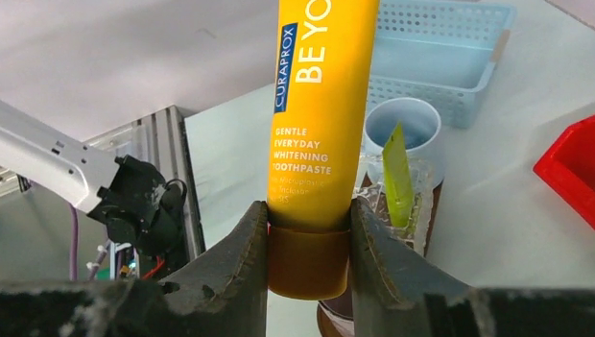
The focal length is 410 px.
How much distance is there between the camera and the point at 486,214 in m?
0.501

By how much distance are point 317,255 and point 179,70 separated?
0.699 metres

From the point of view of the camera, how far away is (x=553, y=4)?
0.740 meters

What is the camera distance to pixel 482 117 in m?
0.599

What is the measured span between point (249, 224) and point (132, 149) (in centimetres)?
70.6

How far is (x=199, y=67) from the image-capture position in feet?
2.517

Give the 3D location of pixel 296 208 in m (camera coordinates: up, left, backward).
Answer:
(-0.013, 0.000, -0.134)

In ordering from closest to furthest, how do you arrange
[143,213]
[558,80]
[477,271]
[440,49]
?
[477,271], [143,213], [558,80], [440,49]

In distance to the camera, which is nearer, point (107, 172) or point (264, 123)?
point (107, 172)

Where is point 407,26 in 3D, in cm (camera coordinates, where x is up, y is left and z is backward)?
(25.9, -20.1, -73.9)

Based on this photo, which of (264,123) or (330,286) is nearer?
(330,286)

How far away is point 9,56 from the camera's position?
665 mm

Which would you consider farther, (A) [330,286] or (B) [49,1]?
(B) [49,1]

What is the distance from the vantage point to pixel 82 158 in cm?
47.0

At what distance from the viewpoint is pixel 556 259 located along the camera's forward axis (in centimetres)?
44.5

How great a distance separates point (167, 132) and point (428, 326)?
30.07 inches

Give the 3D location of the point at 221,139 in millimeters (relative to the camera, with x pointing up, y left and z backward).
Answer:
(50, 132, -722)

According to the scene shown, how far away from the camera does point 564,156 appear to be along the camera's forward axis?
1.563 ft

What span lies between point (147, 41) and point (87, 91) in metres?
0.144

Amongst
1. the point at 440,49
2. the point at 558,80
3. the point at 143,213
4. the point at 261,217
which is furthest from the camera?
the point at 440,49

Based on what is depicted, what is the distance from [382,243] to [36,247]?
0.726 metres

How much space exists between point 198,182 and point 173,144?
11.3 centimetres

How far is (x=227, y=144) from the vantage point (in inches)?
27.89
